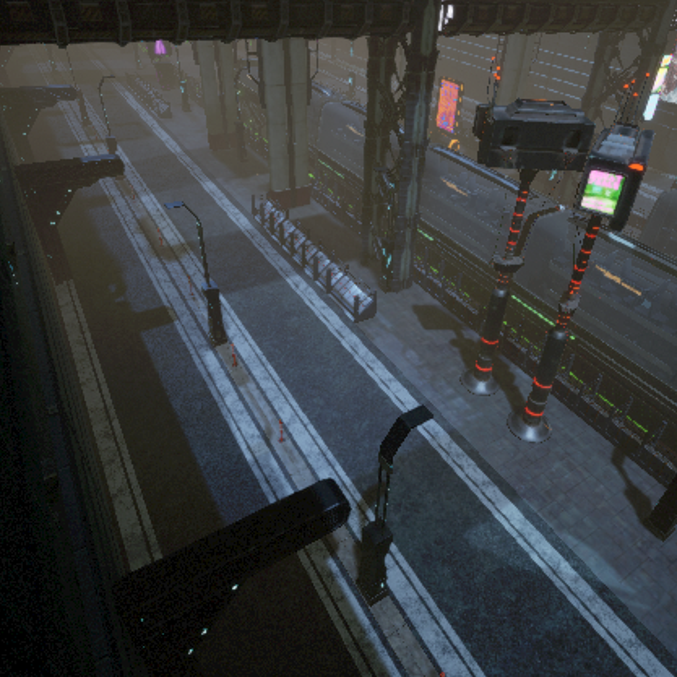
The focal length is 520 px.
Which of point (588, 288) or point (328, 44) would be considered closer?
point (588, 288)

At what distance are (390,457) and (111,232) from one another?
72.7 feet

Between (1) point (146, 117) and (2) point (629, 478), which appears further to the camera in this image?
(1) point (146, 117)

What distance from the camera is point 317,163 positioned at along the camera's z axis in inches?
1256

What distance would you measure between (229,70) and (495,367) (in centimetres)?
2667

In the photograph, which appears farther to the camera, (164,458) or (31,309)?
(164,458)

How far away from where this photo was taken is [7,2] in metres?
11.3

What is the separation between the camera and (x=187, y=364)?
62.7ft

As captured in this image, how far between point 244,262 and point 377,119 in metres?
8.97

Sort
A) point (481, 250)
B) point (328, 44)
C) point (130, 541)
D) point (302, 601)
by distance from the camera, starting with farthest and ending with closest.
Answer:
point (328, 44) > point (481, 250) > point (130, 541) > point (302, 601)

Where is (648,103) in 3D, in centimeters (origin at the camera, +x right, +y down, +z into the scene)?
(1577, -1198, 2416)

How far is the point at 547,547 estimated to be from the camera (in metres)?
13.5

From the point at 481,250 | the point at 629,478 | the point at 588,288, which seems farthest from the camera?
the point at 481,250

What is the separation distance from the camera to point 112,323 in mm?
20907

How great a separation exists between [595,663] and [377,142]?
18.6 metres

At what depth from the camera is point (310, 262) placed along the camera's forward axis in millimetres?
24012

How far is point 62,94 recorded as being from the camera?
29.4 m

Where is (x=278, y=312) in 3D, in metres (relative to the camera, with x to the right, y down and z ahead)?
(-2.34, -1.13, 21.54)

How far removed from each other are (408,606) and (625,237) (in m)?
13.0

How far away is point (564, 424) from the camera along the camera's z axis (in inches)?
659

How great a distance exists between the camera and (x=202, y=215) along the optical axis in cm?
2836

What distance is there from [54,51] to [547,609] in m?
70.9

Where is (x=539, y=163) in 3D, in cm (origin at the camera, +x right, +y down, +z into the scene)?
(528, -459, 1281)
